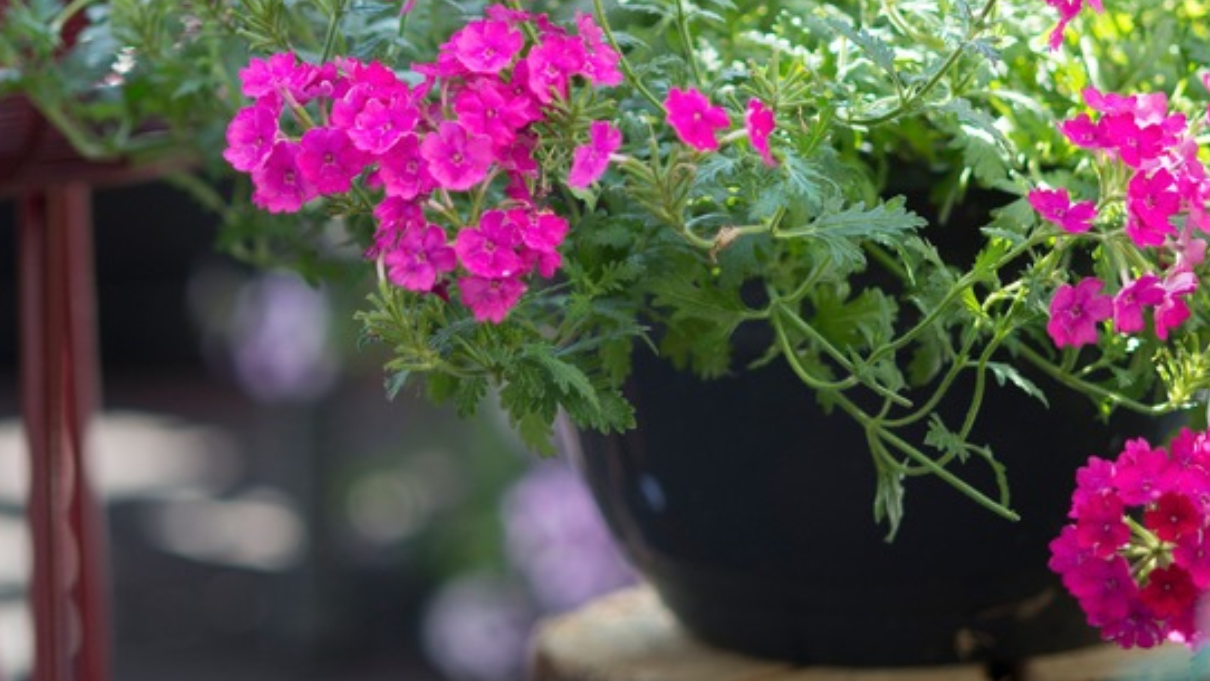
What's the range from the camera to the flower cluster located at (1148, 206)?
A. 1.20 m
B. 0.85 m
A
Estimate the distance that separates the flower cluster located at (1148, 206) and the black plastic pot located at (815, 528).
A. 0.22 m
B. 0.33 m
A
